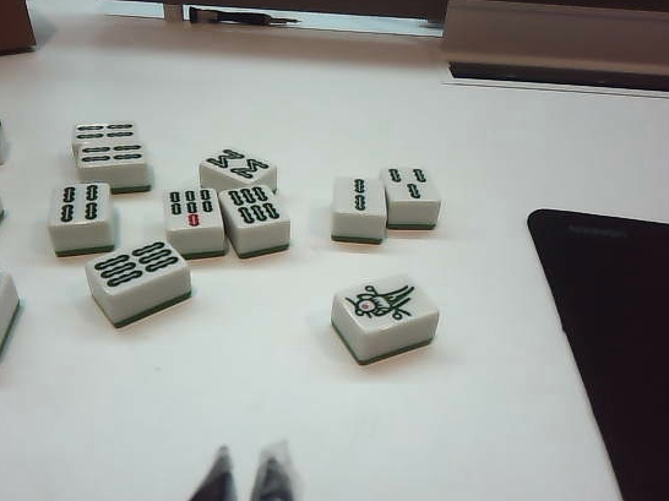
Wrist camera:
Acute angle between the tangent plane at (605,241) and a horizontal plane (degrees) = 1
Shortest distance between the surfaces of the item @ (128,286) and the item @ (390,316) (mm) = 77
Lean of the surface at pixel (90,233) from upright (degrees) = 5
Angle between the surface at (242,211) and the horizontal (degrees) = 2
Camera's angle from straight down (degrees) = 53
